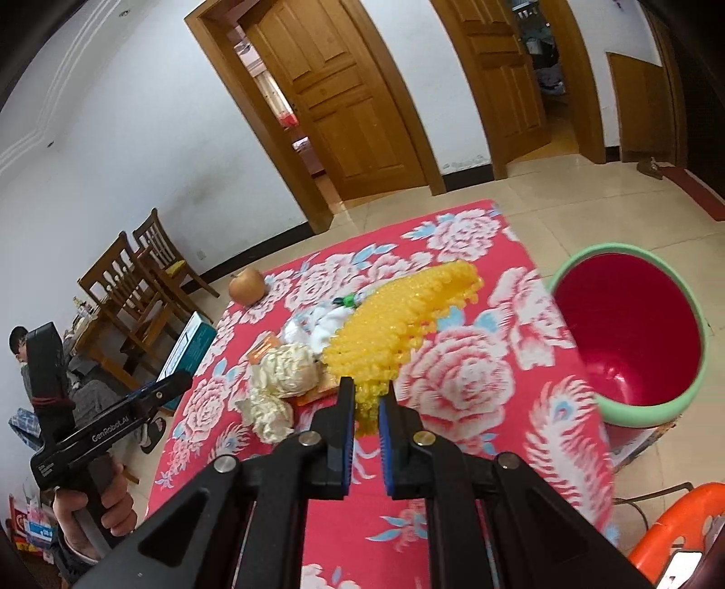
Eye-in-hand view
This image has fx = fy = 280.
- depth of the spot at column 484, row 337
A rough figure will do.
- around 25cm
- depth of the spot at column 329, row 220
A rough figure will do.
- around 203cm
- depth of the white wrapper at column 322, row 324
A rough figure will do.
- around 28cm
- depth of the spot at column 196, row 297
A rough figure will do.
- around 232cm
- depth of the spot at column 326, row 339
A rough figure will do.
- around 28cm
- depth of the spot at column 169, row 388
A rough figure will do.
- around 17cm
